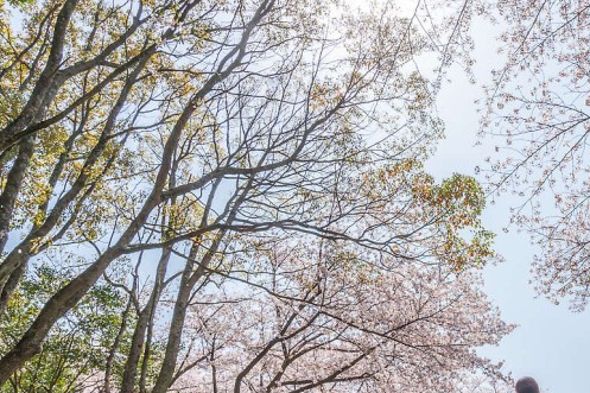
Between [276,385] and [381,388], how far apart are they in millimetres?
3606

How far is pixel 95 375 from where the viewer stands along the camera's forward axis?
1864 centimetres

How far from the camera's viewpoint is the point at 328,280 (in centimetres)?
1196

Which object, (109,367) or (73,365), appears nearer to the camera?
(109,367)

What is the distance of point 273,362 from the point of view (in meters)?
16.3

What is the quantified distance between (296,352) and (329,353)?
241cm

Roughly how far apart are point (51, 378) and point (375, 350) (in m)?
8.84

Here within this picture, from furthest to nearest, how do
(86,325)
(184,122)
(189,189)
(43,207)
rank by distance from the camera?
(86,325), (43,207), (184,122), (189,189)

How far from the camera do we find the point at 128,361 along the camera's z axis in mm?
9890

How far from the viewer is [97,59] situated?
714cm

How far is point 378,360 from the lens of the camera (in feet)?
40.4

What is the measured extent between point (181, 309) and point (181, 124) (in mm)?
3870

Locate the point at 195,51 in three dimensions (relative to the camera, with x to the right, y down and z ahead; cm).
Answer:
(-126, -193, 816)

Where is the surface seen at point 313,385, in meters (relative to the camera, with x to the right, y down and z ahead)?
(0.43, 4.02, 11.39)

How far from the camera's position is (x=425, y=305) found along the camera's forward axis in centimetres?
1194

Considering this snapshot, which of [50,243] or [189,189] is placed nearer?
[189,189]

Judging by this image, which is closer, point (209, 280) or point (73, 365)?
point (209, 280)

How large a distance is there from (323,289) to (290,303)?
2.58ft

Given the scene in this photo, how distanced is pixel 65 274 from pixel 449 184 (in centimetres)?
941

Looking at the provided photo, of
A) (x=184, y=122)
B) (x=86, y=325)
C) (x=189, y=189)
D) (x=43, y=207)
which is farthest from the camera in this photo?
(x=86, y=325)

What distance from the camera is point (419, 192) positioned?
885 cm

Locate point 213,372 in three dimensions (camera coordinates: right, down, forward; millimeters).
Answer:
(-2264, 5116, 16115)

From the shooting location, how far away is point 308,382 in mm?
12068
